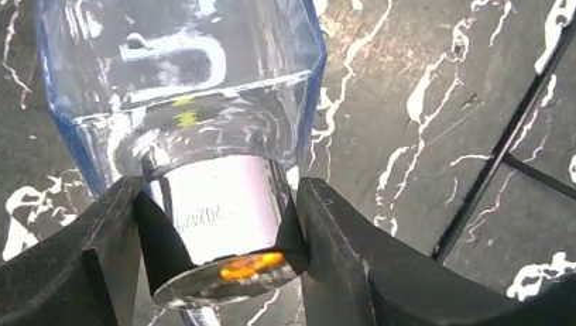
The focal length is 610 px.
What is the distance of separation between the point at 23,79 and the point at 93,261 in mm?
264

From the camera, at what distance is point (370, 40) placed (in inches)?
13.13

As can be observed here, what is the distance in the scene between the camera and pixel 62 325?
65 millimetres

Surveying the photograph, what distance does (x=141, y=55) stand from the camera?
0.499 feet

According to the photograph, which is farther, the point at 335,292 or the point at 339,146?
the point at 339,146

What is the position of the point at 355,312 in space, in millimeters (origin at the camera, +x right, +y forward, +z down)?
(8, 77, 18)

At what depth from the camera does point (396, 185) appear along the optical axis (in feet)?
1.154

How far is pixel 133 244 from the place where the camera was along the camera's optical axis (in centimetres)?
11.2

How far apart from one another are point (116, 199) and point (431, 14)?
0.839 ft

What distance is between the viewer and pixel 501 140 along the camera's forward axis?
1.152 feet

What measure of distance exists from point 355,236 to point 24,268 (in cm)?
5.1

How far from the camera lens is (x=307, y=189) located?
132 millimetres

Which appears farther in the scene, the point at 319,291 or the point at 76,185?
the point at 76,185

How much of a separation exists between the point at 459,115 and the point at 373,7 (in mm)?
76

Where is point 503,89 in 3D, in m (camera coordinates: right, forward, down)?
(0.117, 0.346, -0.041)

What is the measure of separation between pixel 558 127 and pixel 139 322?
10.27 inches

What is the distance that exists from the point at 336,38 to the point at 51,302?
0.908 feet

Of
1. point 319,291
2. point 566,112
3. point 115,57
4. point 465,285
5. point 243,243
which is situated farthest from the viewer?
point 566,112

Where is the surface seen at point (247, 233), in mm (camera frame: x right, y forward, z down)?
(-8, 127, 14)

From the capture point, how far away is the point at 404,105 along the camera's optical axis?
343 millimetres

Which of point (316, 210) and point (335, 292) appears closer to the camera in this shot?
point (335, 292)

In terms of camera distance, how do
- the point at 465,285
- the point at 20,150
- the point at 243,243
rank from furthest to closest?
1. the point at 20,150
2. the point at 243,243
3. the point at 465,285

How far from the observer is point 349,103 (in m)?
0.340
